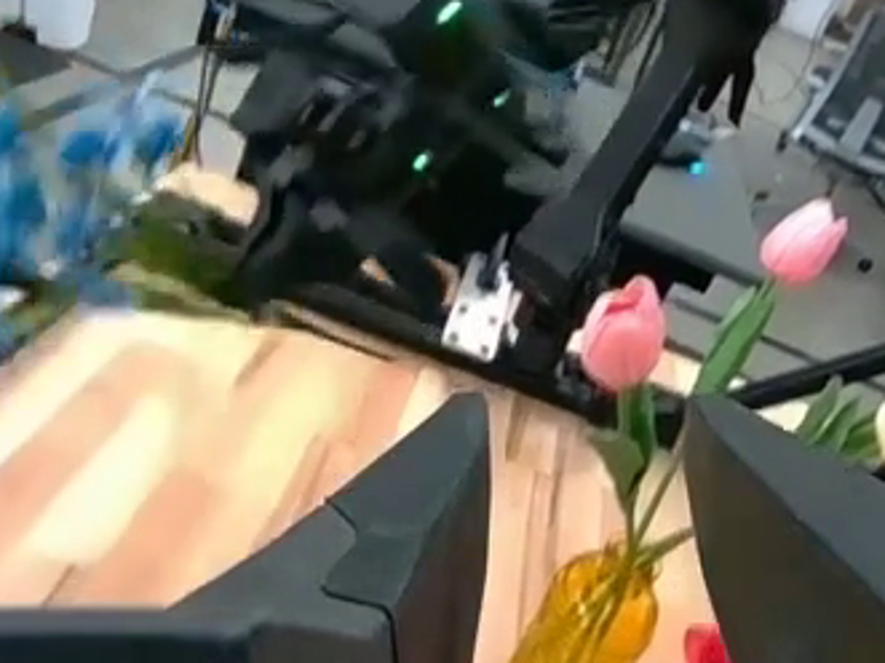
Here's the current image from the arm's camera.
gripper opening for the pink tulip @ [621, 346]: 1.3 inches
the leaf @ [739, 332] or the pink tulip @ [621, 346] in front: The pink tulip
